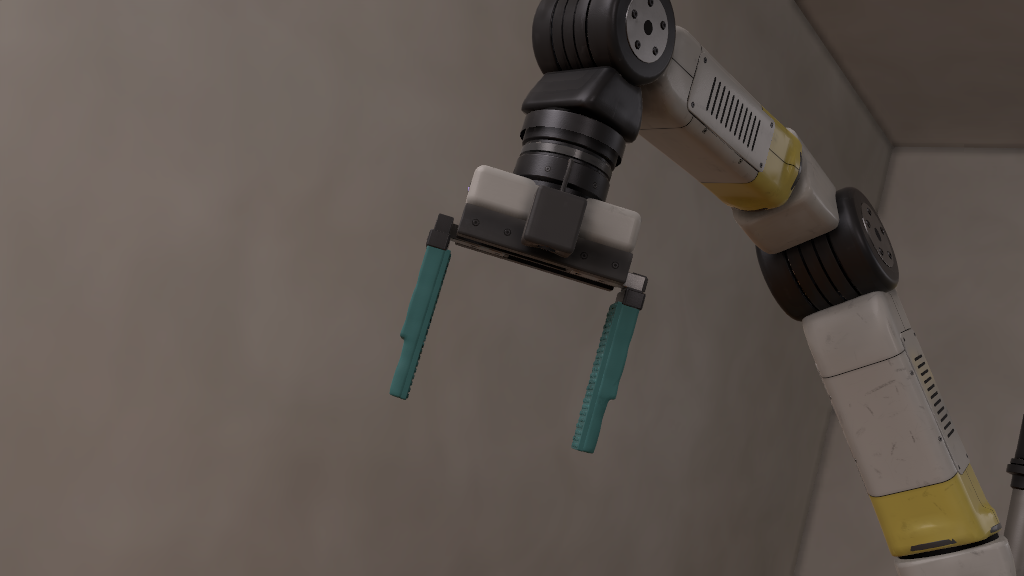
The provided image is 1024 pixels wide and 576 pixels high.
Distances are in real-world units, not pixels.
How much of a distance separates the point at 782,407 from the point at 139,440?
2786 millimetres

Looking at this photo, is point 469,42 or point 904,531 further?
point 469,42

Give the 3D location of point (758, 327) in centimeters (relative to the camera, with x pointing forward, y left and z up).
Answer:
(337.5, -96.9, -15.5)

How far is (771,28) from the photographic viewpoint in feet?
10.350

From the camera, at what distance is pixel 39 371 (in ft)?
4.594

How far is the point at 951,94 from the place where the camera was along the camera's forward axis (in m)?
3.611

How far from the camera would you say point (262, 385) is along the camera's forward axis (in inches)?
67.65

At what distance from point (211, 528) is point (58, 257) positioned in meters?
0.604

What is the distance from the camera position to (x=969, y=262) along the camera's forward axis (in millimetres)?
3890

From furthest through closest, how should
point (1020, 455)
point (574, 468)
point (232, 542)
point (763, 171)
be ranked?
point (574, 468) > point (232, 542) > point (1020, 455) > point (763, 171)

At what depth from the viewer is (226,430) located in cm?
167.0

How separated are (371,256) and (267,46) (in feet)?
1.608

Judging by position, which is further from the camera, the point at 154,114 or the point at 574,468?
the point at 574,468

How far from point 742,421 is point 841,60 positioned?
1569mm

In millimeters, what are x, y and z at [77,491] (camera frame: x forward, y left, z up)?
(1469, 744, -348)

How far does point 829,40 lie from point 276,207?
2632mm

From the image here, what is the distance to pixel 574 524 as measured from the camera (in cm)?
259.3

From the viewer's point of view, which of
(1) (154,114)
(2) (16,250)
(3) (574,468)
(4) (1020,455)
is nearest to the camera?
(4) (1020,455)

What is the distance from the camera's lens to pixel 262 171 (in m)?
1.660

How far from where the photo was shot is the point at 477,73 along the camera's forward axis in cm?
206.1

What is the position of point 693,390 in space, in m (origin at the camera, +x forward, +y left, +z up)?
(3.044, -0.644, -0.363)

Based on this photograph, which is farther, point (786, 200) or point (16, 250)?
point (16, 250)

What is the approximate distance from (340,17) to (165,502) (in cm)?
100.6
